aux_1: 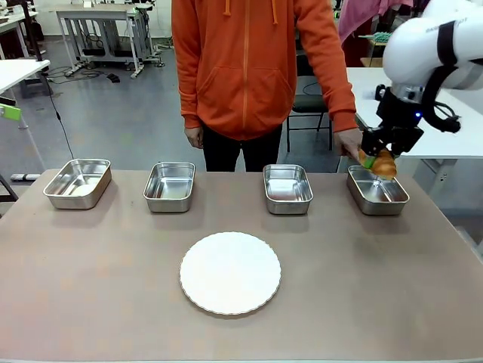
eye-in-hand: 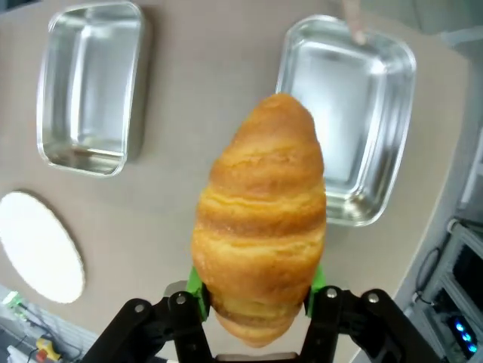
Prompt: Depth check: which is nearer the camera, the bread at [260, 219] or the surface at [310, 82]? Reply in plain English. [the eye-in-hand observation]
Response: Looking at the bread at [260, 219] and the surface at [310, 82], what sits nearer the lens is the bread at [260, 219].

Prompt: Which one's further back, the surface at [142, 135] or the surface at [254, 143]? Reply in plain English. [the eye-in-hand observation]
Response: Of the pair the surface at [142, 135] and the surface at [254, 143], the one farther out is the surface at [142, 135].

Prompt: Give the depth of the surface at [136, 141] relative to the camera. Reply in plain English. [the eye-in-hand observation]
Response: The range from the camera to the surface at [136, 141] is 11.2 in.

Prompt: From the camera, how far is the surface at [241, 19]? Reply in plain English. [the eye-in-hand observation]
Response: Relative to the camera, the surface at [241, 19] sits at a depth of 10.0 in.

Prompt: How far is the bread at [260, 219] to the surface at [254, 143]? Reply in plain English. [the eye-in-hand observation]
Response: In the real scene, the bread at [260, 219] and the surface at [254, 143] are separated by 1.1 in, point to point.

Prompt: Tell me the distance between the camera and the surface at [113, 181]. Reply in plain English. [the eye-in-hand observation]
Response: The estimated depth of the surface at [113, 181] from the camera is 12.9 in.

